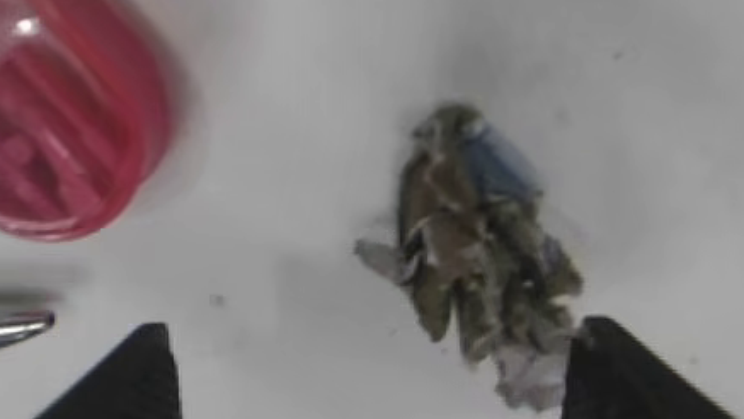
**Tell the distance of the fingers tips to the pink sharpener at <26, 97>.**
6.4 cm

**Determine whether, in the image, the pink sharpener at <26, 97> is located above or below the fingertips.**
above

